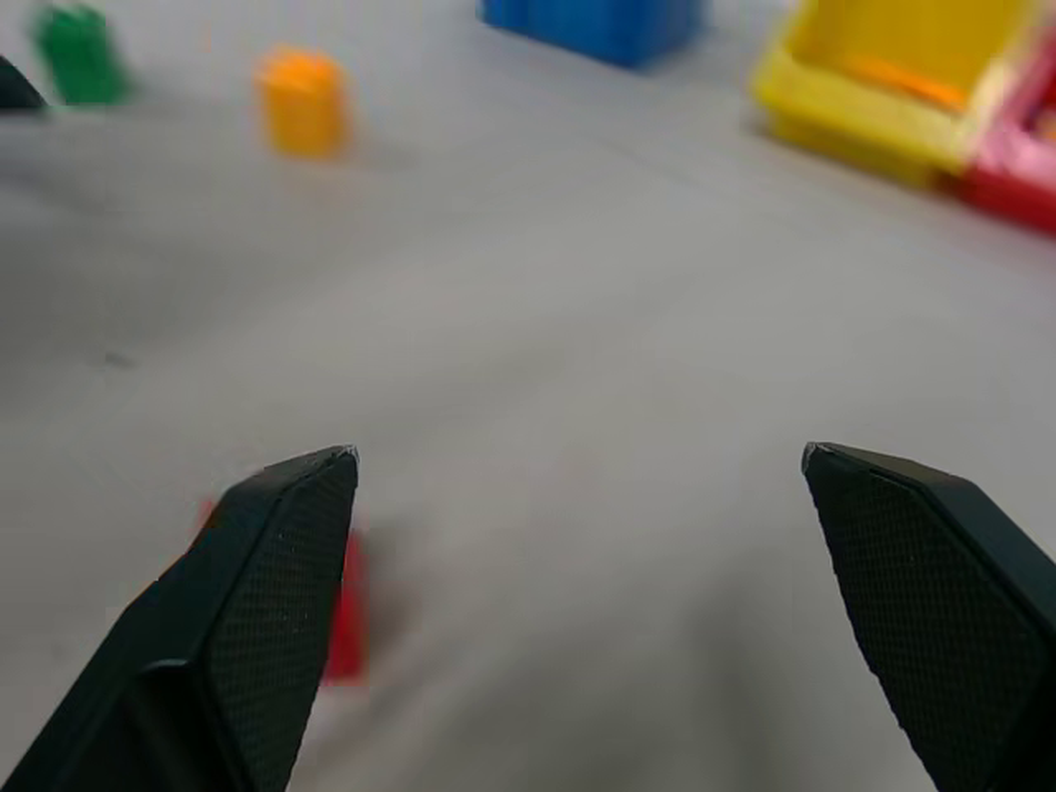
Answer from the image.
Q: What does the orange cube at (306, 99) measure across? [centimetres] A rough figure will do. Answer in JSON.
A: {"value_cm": 4}
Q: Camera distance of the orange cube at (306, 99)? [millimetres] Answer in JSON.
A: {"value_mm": 309}
